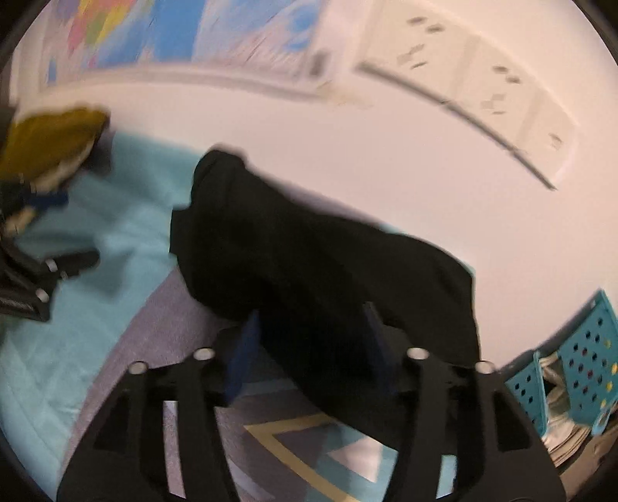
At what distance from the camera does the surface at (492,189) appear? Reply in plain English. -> Roughly 19.0 cm from the viewpoint.
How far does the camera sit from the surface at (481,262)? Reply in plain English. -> About 24.3 cm from the camera.
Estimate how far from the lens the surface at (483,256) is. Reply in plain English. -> Somewhere near 23.8 cm.
